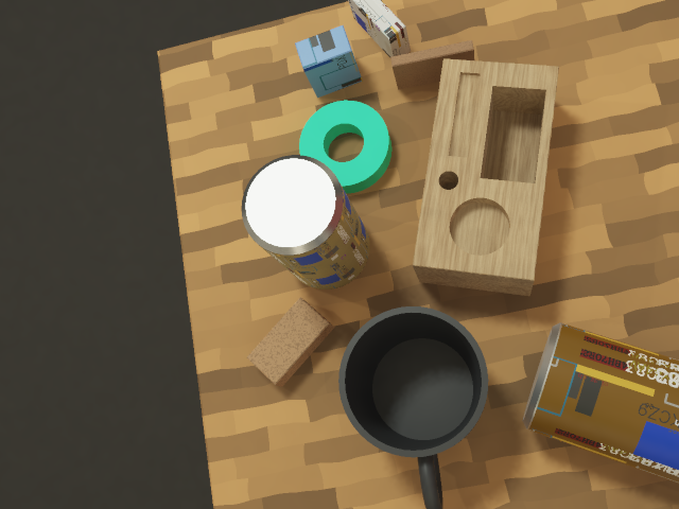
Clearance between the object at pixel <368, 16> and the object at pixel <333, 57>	0.8 inches
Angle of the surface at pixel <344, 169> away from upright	90°
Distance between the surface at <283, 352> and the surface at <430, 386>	4.3 inches
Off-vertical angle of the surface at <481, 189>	90°
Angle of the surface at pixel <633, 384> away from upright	76°
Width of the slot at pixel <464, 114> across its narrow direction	0.5 inches
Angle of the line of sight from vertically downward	17°
